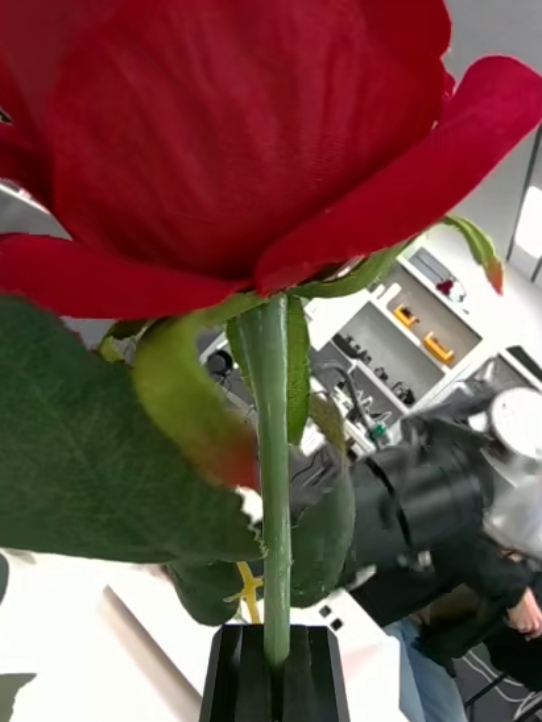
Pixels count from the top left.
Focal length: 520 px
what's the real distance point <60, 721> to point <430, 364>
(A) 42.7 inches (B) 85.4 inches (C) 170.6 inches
C

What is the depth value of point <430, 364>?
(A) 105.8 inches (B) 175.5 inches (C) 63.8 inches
B

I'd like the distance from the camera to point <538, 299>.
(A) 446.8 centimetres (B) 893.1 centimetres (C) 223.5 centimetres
A

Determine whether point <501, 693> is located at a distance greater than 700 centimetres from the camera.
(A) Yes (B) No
B

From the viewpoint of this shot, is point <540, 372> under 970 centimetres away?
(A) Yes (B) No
A

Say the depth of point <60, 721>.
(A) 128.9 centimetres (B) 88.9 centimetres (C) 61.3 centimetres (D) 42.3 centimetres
D

